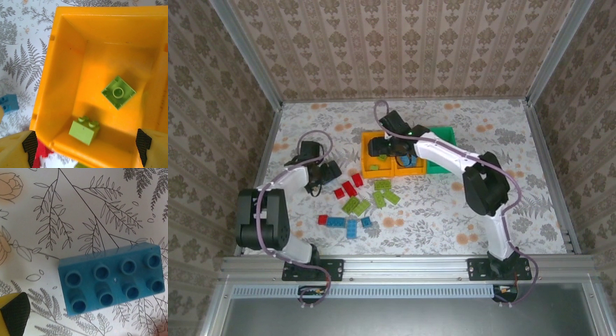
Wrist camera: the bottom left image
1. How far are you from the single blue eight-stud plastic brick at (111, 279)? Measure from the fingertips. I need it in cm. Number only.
1.2
